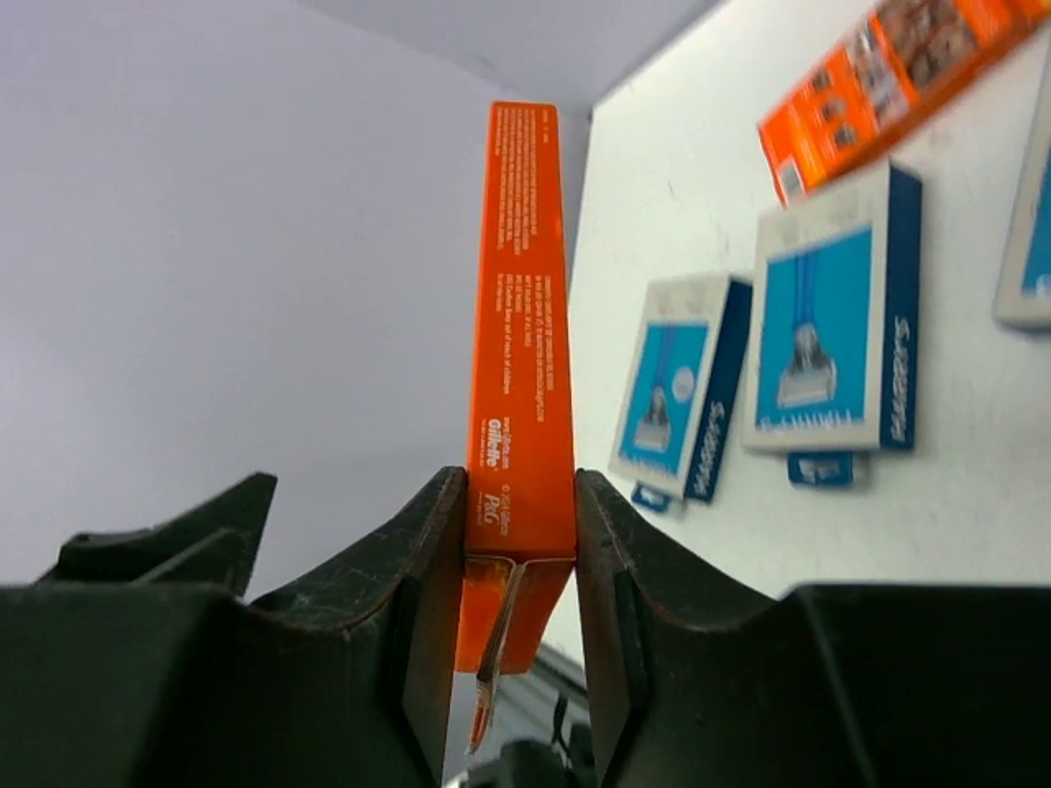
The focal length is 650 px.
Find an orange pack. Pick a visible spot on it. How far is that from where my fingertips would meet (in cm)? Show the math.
Where the fingertips would meet: at (509, 473), depth ≈ 14.9 cm
Orange pack: at (519, 537), depth ≈ 13.2 cm
Ahead = object depth - fingertip depth = 13.2 - 14.9 = -1.7 cm
Right of the fingertips ≈ 0.2 cm
Down from the fingertips ≈ 1.1 cm
Straight-line distance = √(ahead² + right² + down²) = √((-1.7)² + 0.2² + 1.1²) = 2.0 cm
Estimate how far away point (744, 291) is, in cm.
53.5
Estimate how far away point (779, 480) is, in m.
0.485
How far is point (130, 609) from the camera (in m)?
0.033
